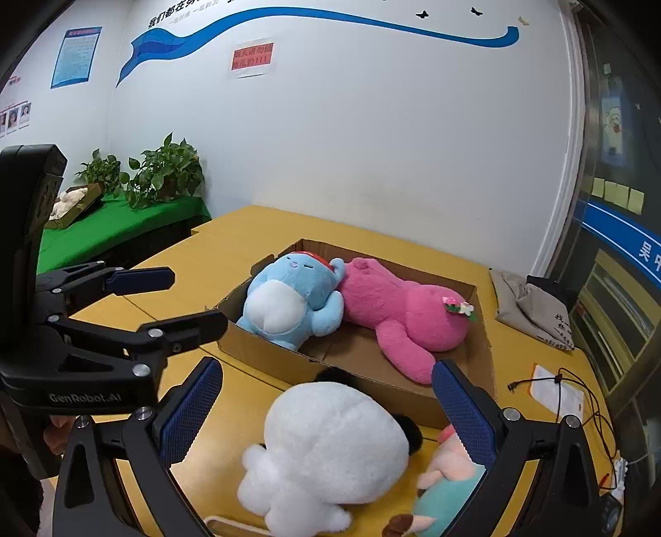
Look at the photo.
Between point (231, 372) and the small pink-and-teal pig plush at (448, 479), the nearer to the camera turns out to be the small pink-and-teal pig plush at (448, 479).
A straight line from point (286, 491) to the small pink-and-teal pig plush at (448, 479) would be 16.4 cm long.
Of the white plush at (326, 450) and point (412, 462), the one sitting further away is point (412, 462).
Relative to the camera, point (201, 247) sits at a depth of 71.3 cm.
